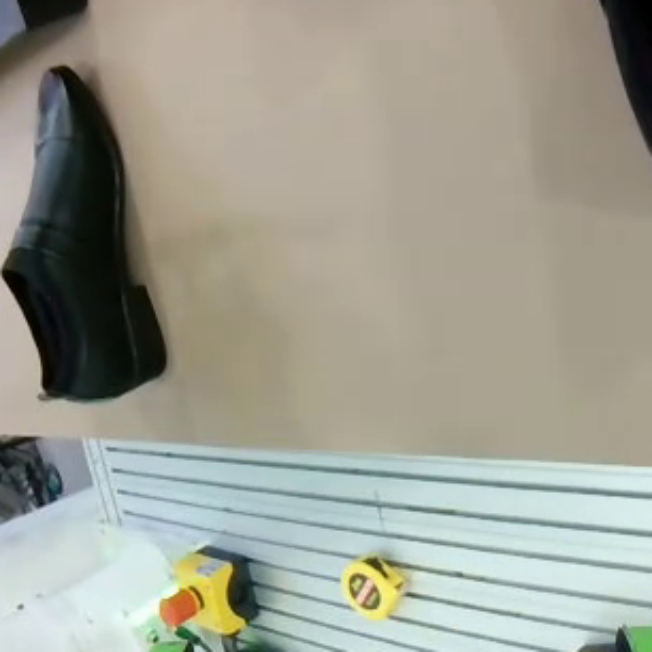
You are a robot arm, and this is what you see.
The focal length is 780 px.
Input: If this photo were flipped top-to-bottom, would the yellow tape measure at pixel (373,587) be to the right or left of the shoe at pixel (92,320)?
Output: right
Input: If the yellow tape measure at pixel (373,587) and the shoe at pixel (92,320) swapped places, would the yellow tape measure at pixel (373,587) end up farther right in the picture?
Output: no
